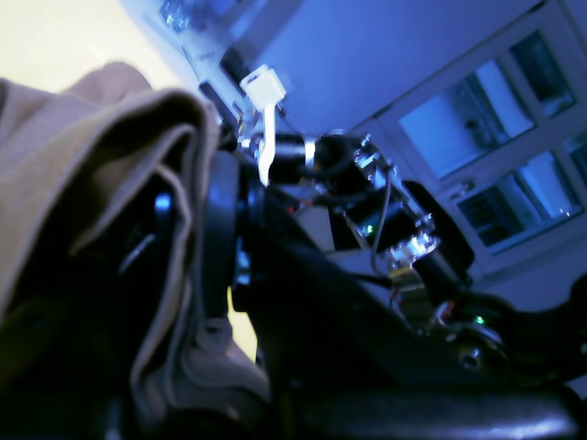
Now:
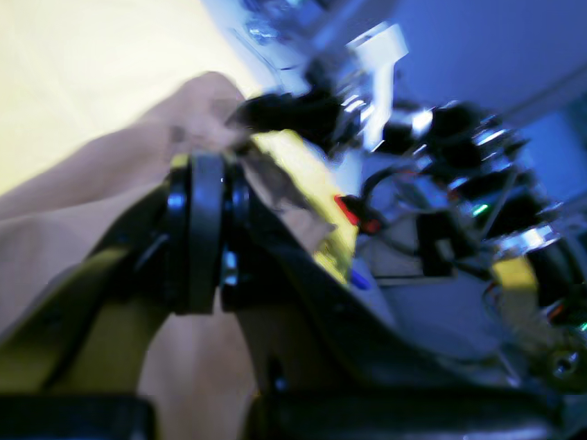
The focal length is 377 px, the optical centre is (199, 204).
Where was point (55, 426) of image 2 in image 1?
on the gripper
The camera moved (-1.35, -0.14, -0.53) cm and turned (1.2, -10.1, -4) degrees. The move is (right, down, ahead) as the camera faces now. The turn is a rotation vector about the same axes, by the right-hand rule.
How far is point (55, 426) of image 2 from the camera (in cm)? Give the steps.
Same point in image 1: it moves with the camera, so can't triangulate
Depth by eye ≈ 3.7 cm
